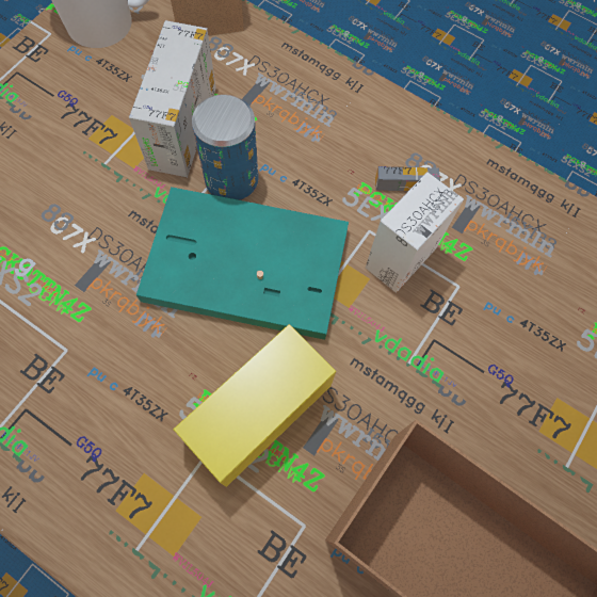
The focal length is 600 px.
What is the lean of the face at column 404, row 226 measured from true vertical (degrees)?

90 deg.

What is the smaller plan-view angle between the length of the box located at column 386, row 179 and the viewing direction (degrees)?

87 deg.

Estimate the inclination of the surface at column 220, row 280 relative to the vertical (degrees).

90 deg.

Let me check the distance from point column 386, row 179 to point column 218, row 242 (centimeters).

21.5 cm.

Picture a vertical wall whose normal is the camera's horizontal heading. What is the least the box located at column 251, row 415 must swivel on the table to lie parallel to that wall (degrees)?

44 deg.

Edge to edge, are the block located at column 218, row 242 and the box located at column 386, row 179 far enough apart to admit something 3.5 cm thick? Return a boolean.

True

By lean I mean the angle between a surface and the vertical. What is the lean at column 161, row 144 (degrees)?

0 deg.

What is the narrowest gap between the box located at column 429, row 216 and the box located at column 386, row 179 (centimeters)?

4.7 cm.

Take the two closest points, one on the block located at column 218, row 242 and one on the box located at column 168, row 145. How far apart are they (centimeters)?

2.8 cm.

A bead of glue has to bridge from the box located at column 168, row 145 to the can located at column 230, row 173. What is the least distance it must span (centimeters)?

2.1 cm.

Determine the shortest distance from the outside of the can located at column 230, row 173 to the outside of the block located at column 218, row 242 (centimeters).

0.4 cm.

